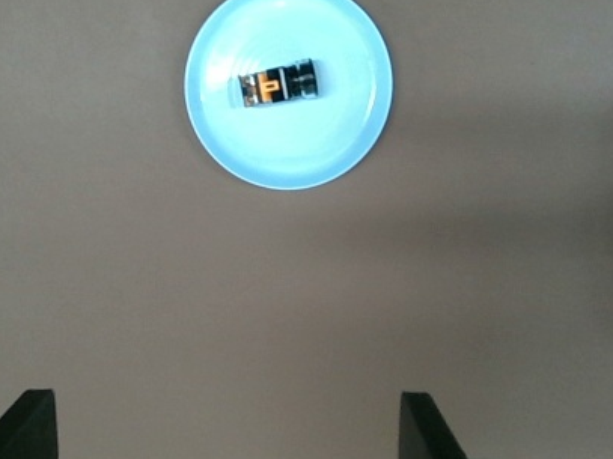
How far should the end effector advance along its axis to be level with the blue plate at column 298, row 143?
15in from the fingertips.
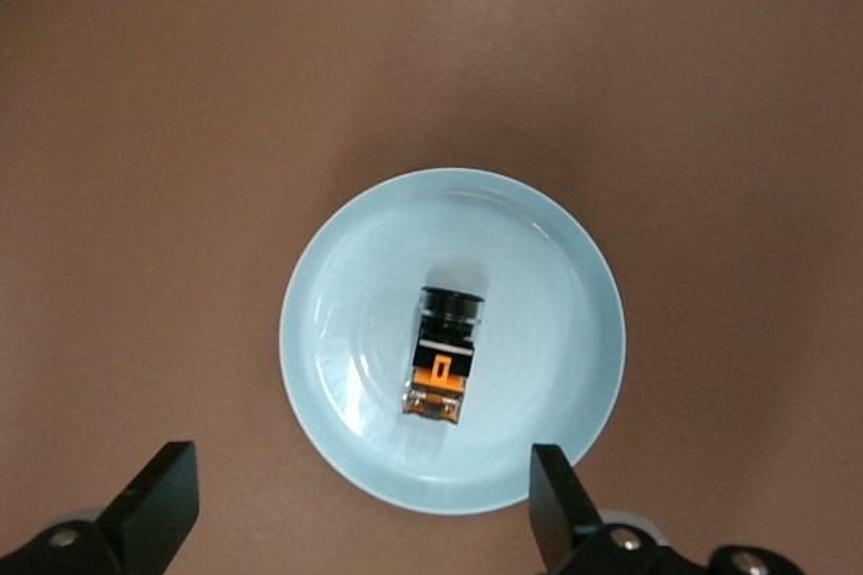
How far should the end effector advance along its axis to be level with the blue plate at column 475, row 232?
6in from the fingertips.
